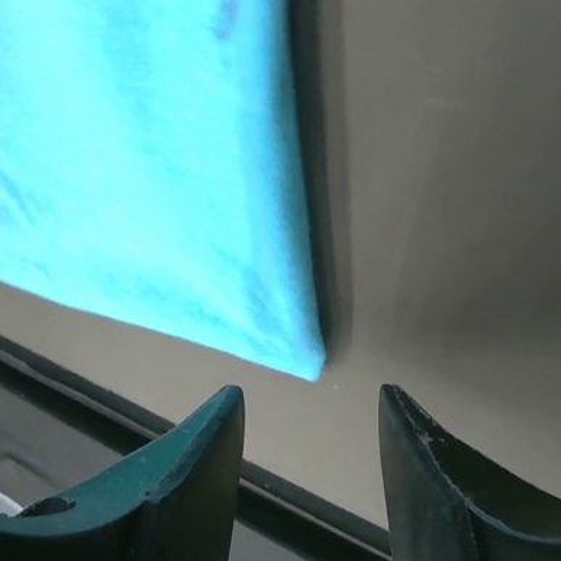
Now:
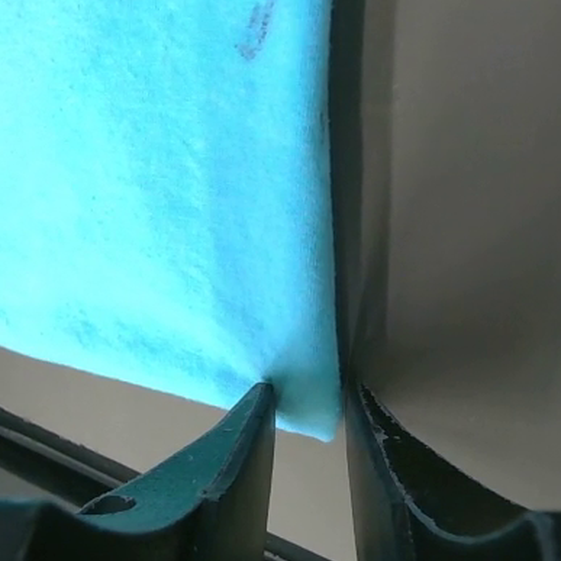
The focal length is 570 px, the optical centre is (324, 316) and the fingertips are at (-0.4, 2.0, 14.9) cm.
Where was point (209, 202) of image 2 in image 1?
[200, 164]
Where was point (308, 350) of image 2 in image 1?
[287, 291]
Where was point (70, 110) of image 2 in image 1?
[91, 89]
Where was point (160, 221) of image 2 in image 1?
[163, 183]
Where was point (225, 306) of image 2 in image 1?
[220, 256]
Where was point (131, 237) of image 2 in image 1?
[143, 199]
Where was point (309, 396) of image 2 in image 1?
[294, 337]
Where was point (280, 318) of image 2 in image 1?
[261, 262]
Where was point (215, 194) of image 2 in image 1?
[203, 158]
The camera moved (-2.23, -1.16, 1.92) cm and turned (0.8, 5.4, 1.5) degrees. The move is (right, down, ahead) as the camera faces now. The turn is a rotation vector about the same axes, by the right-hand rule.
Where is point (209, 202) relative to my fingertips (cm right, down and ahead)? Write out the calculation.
Same point in image 1: (200, 164)
Lens distortion: small
With the camera's turn undone = (200, 164) rotated by (-0.8, -5.4, -1.5) degrees = (139, 173)
Shift in x = 139 - 209 = -70 px
Pixels from centre = 139 - 324 = -185 px
Depth = (focal length * move right - pixels from centre * move ahead) / shift = (570 * (-2.23) - (-185) * 1.92) / (-70) = (-1271.1 - (-355.2)) / (-70) = -915.9 / (-70) = 13.1 cm
Right of the camera = (x - centre x) * depth / focal length = (209 - 324) * 13.1 / 570 = -2.6 cm
Down from the camera = (y - centre y) * depth / focal length = (202 - 316) * 13.1 / 570 = -2.6 cm
From the fingertips = (right, down, depth) - fingertips = (-2.6, -2.6, 13.1) - (-0.4, 2.0, 14.9) = (-2.2, -4.6, -1.8) cm
Would the fingertips close on that exact spot? no
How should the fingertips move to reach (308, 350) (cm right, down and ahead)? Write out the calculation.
Same point in image 1: (287, 291)
Lens distortion: small
With the camera's turn undone = (287, 291) rotated by (-0.8, -5.4, -1.5) degrees = (232, 300)
Shift in x = 232 - 308 = -76 px
Pixels from centre = 232 - 324 = -92 px
Depth = (focal length * move right - pixels from centre * move ahead) / shift = (570 * (-2.23) - (-92) * 1.92) / (-76) = (-1271.1 - (-176.64)) / (-76) = -1094.46 / (-76) = 14.4 cm
Right of the camera = (x - centre x) * depth / focal length = (308 - 324) * 14.4 / 570 = -0.4 cm
Down from the camera = (y - centre y) * depth / focal length = (350 - 316) * 14.4 / 570 = 0.9 cm
From the fingertips = (right, down, depth) - fingertips = (-0.4, 0.9, 14.4) - (-0.4, 2.0, 14.9) = (0.0, -1.1, -0.5) cm
Would the fingertips close on that exact spot? maybe
